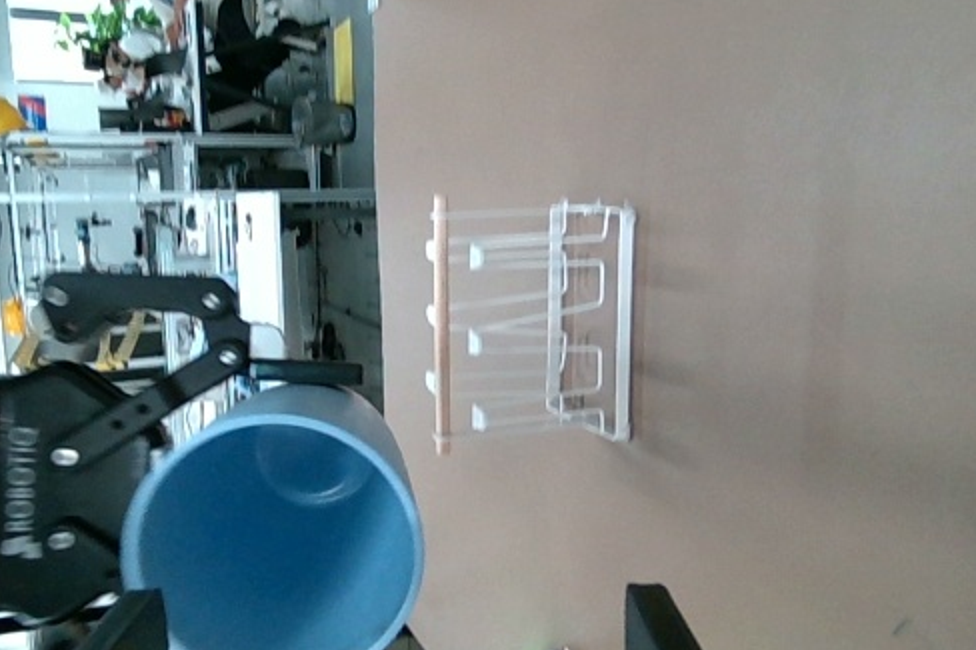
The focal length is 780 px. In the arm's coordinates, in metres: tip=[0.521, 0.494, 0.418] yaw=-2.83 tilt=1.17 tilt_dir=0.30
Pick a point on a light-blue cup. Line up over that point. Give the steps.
Light-blue cup: pixel (275, 533)
Spot straight below the gripper: right of the picture
Offset right in the picture: about -0.109 m
Offset up in the picture: about -0.024 m
Picture right, in the arm's axes = (cos(yaw), sin(yaw)) = (cos(-2.83), sin(-2.83)) = (-0.952, -0.307)
Picture up, in the arm's axes = (-sin(yaw), cos(yaw)) = (0.307, -0.952)
Move = offset right * picture right + offset up * picture up = -0.109 * (-0.952, -0.307) + (-0.024) * (0.307, -0.952) = (0.096, 0.056) m
Goal = tip + move = (0.521, 0.494) + (0.096, 0.056) = (0.617, 0.550) m
Length of the move = sqrt(0.096^2 + 0.056^2) = 0.111 m
Already lined up (within 0.02 m)? 0.111 >= 0.02, so no
